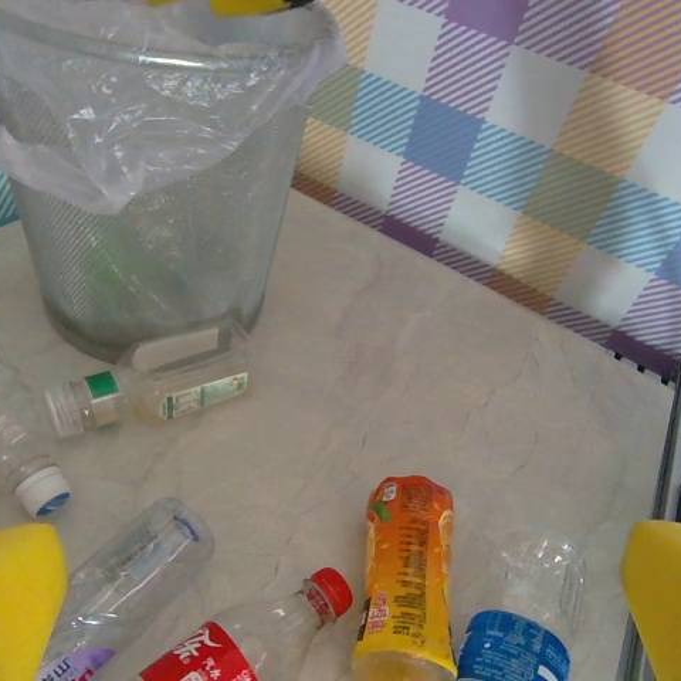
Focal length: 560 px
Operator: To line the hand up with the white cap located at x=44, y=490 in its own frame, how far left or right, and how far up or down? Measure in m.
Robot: Move 0.198 metres left and 0.181 metres down.
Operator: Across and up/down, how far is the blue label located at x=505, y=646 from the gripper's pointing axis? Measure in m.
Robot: Shift 0.099 metres right and 0.233 metres down.
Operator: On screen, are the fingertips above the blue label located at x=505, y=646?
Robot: Yes.
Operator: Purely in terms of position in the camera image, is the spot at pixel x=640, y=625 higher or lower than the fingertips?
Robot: The spot at pixel x=640, y=625 is lower in the camera image.
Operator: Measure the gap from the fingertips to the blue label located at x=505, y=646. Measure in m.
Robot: It measures 0.293 metres.
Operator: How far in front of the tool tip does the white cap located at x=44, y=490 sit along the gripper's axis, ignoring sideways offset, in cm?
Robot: Still 22.4 centimetres.
